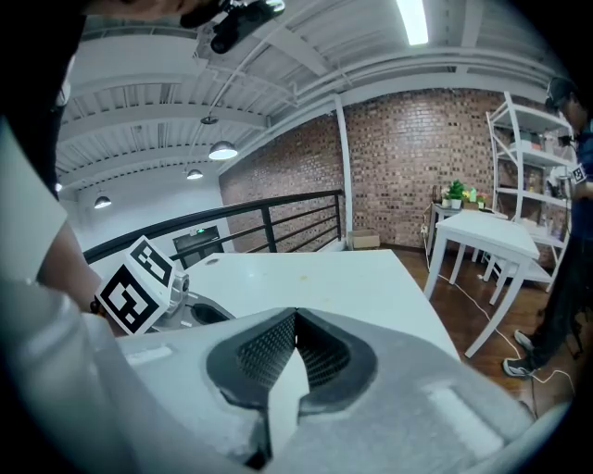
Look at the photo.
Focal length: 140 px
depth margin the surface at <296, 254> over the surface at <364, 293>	25 centimeters
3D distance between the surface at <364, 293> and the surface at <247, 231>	105 centimeters
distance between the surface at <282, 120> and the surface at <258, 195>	200 centimeters
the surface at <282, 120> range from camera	223 centimeters
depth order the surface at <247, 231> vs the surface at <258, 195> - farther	the surface at <258, 195>
